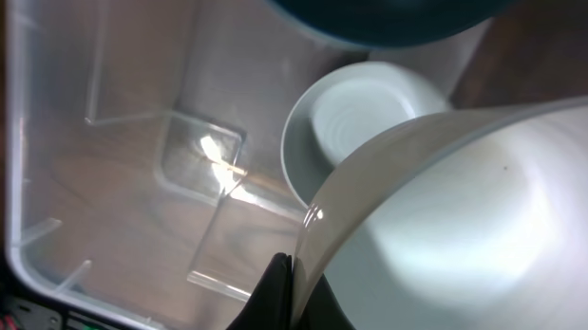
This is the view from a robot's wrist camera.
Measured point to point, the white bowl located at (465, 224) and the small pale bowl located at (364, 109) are fourteen centimetres apart.
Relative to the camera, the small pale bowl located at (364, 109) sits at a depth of twenty-five centimetres.
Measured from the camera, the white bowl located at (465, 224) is thirteen centimetres away.
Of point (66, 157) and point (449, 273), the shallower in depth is point (449, 273).
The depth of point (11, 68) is twenty-seven centimetres.
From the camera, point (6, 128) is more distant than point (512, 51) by six centimetres.
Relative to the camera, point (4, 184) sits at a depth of thirty-two centimetres.
